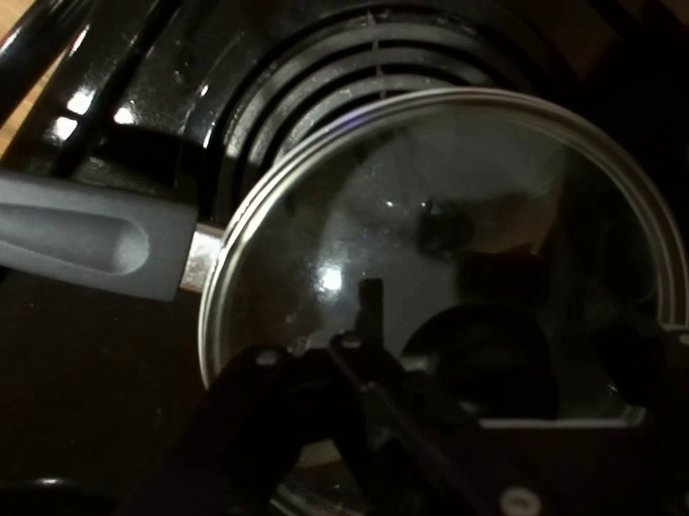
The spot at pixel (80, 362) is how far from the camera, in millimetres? 302
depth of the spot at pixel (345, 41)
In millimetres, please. 254
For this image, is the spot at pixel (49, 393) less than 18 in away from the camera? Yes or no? yes
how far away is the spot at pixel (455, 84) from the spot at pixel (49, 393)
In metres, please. 0.28
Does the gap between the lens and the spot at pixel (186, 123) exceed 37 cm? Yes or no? no
